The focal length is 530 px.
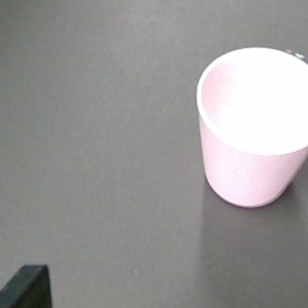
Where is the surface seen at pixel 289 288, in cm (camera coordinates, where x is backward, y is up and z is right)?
(-31.2, -7.9, 8.0)

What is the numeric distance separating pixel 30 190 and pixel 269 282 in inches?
6.17

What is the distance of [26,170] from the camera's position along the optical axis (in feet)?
1.175

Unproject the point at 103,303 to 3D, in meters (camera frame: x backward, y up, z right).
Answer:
(-0.312, -0.082, -0.026)

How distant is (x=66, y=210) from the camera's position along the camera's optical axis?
342mm

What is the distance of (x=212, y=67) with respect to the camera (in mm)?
296

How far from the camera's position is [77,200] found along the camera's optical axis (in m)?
0.346

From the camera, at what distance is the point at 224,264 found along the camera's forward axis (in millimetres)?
321

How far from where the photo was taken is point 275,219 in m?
0.336

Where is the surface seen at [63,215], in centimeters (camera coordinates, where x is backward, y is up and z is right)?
(-34.1, -3.6, -5.3)

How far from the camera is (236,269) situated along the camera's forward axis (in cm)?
31.9

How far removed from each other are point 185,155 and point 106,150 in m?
0.053

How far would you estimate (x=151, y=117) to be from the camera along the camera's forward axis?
0.380 metres

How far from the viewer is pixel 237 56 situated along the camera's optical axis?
12.02 inches

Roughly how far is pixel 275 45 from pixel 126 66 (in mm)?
121

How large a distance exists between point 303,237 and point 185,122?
114mm
